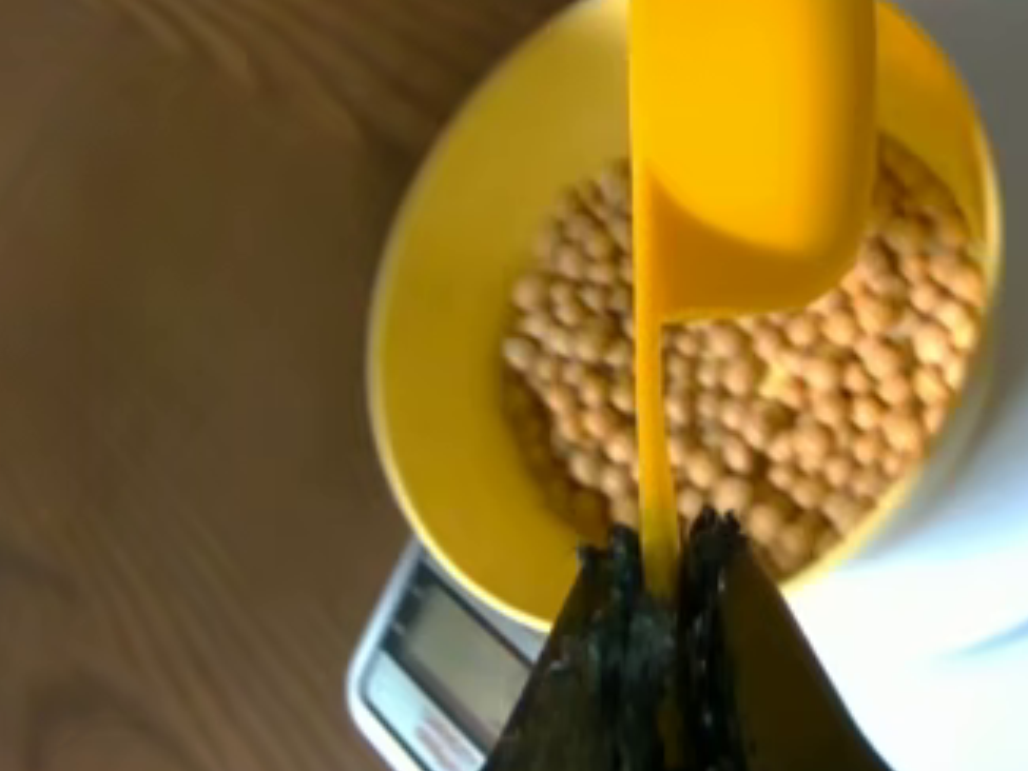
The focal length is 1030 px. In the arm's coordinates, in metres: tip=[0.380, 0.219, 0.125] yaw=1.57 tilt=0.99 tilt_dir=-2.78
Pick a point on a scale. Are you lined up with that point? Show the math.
Scale: at (991, 617)
Going straight down, the gripper lands at: (936, 711)
Offset right in the image: about 0.013 m
Offset up in the image: about 0.014 m
Image right, in the arm's axes = (cos(yaw), sin(yaw)) = (cos(1.57), sin(1.57)) = (0.001, 1.000)
Image up, in the arm's axes = (-sin(yaw), cos(yaw)) = (-1.000, 0.001)
Move = offset right * image right + offset up * image up = 0.013 * (0.001, 1.000) + 0.014 * (-1.000, 0.001) = (-0.014, 0.013) m
Goal = tip + move = (0.380, 0.219) + (-0.014, 0.013) = (0.366, 0.232) m
Length of the move = sqrt((-0.014)^2 + 0.013^2) = 0.019 m
Lined up (within 0.02 m)? 0.019 < 0.02, so yes
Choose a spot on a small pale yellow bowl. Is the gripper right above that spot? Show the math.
Small pale yellow bowl: at (536, 131)
Going straight down, the gripper lands at: (936, 711)
Offset right in the image: about -0.055 m
Offset up in the image: about 0.107 m
Image right, in the arm's axes = (cos(yaw), sin(yaw)) = (cos(1.57), sin(1.57)) = (0.001, 1.000)
Image up, in the arm's axes = (-sin(yaw), cos(yaw)) = (-1.000, 0.001)
Move = offset right * image right + offset up * image up = -0.055 * (0.001, 1.000) + 0.107 * (-1.000, 0.001) = (-0.107, -0.055) m
Goal = tip + move = (0.380, 0.219) + (-0.107, -0.055) = (0.273, 0.164) m
Length of the move = sqrt((-0.107)^2 + (-0.055)^2) = 0.120 m
Lined up (within 0.02 m)? 0.120 >= 0.02, so no
